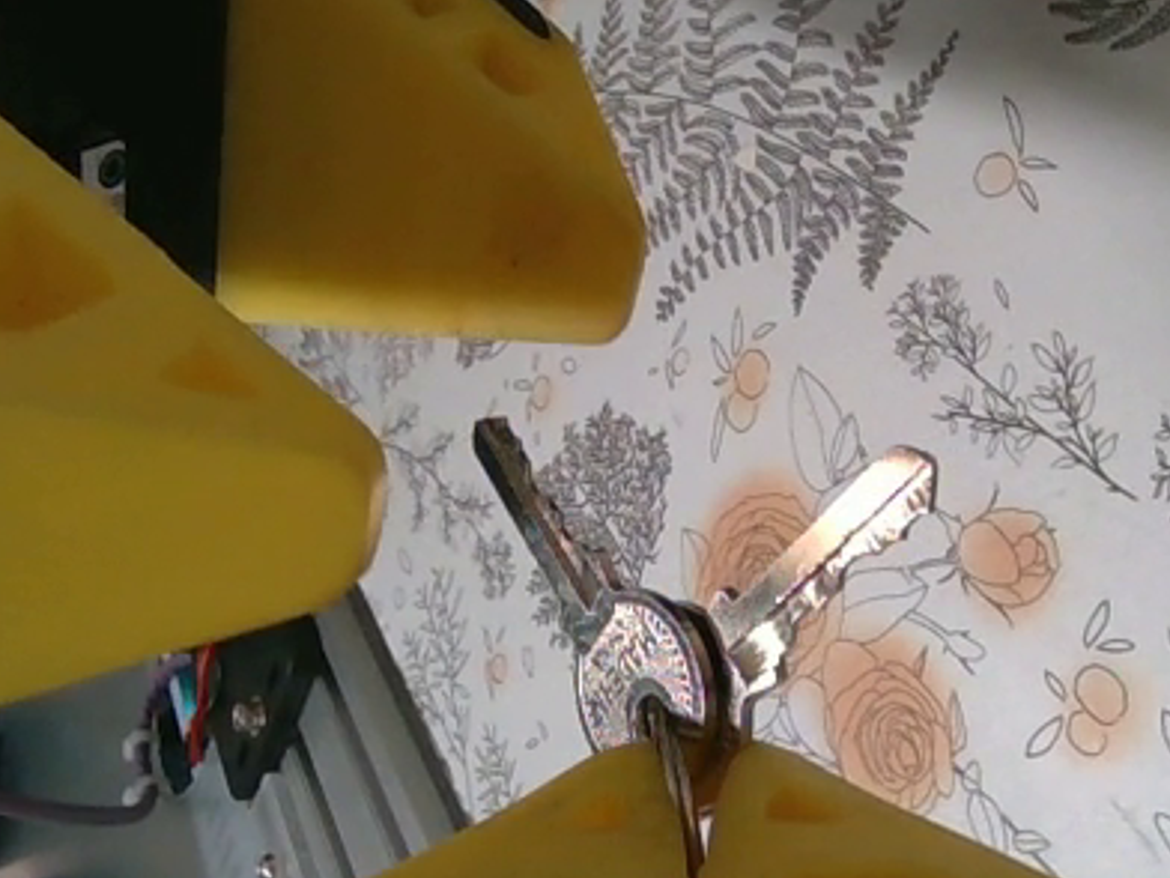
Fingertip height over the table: 9.8 centimeters
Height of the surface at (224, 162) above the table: 12.1 centimeters
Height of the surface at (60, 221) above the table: 14.7 centimeters
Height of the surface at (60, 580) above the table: 14.4 centimeters
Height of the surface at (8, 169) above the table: 15.1 centimeters
